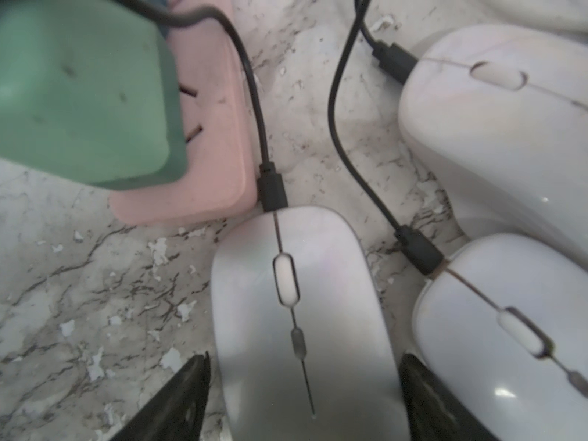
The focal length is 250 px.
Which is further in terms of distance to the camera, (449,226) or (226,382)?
(449,226)

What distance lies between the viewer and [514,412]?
2.88 inches

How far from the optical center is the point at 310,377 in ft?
0.251

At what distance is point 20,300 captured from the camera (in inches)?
4.29

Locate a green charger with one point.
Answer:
(56, 88)

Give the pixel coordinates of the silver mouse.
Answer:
(301, 305)

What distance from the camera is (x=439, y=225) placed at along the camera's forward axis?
10.0 cm

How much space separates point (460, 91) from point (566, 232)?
5.4cm

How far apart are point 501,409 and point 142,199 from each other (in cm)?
12.9

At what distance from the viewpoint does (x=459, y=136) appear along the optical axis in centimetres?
8.2

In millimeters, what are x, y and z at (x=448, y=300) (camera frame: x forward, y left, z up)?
(82, -52, -25)

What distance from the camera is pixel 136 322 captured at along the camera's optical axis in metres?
0.105

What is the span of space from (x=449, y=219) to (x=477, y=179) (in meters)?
0.023

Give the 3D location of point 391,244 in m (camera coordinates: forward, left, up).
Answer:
(0.101, -0.040, -0.009)

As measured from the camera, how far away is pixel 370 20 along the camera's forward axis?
0.359 ft

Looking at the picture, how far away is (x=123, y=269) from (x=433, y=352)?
0.124m

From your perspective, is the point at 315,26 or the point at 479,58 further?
the point at 315,26

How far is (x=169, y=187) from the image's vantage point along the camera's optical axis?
0.081 m

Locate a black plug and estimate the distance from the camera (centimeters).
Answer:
(272, 189), 9.7 centimeters

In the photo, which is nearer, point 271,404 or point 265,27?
point 271,404
